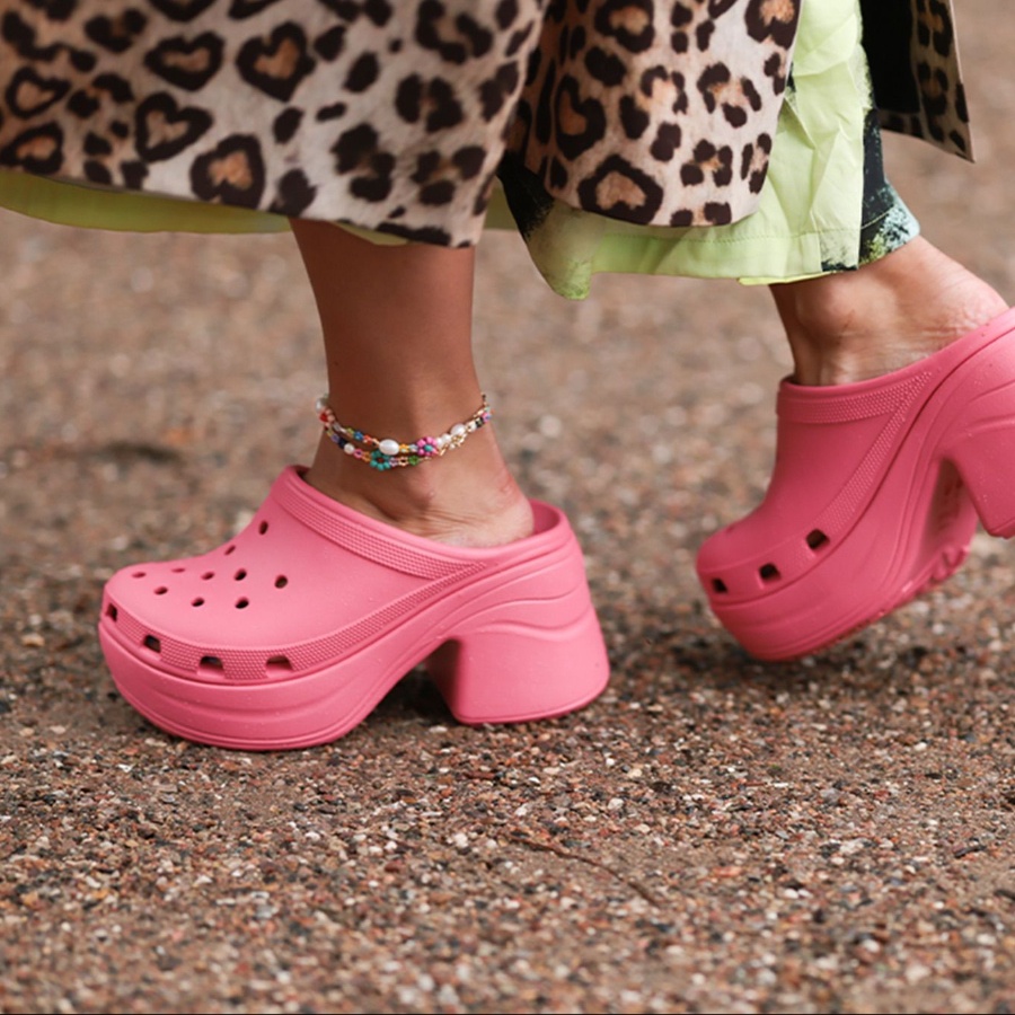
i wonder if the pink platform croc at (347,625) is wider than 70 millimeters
Yes.
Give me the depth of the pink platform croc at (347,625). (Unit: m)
About 1.10 meters.
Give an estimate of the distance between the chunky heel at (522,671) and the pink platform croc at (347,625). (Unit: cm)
About 9 centimeters.
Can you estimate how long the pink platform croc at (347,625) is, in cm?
About 24 centimeters.
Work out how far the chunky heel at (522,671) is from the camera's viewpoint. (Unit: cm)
About 114 centimeters.
